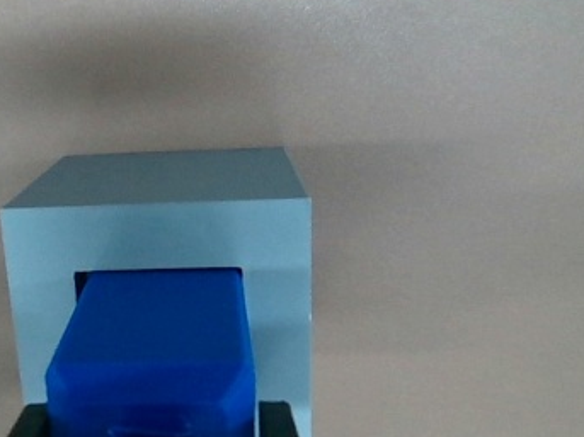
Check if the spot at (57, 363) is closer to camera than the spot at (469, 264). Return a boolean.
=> true
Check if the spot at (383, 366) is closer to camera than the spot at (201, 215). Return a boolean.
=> false
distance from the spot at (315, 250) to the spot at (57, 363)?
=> 6.1 inches
